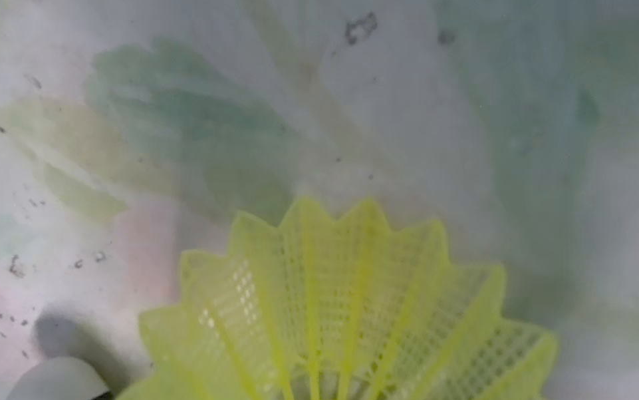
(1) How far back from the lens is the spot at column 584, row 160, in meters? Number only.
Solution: 0.079
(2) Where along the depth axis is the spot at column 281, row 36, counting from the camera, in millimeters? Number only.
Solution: 82
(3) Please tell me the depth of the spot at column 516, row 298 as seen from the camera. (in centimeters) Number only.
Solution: 9.2
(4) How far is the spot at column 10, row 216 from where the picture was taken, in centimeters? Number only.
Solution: 11.6
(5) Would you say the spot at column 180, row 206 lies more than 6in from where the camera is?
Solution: No
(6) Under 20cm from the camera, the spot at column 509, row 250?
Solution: Yes
